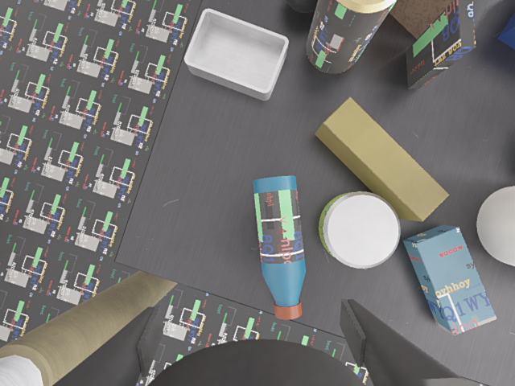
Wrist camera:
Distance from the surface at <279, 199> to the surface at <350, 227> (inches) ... 3
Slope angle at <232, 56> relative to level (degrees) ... 0
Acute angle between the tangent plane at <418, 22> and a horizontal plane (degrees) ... 90
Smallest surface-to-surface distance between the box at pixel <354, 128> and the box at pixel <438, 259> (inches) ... 1
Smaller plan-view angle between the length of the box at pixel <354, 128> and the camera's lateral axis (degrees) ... 46
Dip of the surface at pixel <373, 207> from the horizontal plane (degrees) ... 0
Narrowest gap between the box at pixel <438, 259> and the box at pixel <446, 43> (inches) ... 7
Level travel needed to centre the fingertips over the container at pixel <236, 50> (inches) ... 9
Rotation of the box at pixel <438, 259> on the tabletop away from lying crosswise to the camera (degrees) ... 69
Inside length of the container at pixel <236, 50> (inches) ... 4
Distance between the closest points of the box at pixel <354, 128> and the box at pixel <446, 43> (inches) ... 3
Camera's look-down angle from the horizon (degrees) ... 88
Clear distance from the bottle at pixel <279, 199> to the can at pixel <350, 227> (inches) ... 1
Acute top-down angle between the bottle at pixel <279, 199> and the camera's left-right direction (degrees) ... 84
